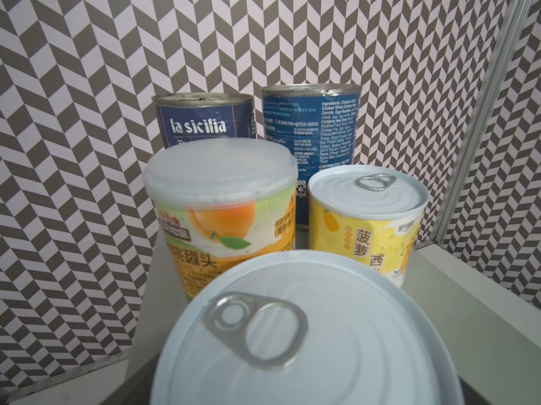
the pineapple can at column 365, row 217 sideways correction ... right: 4.1 centimetres
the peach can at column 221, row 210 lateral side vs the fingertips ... left
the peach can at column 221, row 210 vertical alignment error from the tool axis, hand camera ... up: 4.9 centimetres
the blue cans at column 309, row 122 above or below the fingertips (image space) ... above
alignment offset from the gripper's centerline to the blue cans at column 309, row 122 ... right: 1.7 centimetres and up: 7.4 centimetres
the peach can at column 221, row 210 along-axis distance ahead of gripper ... 2.5 centimetres
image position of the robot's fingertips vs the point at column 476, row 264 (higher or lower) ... lower
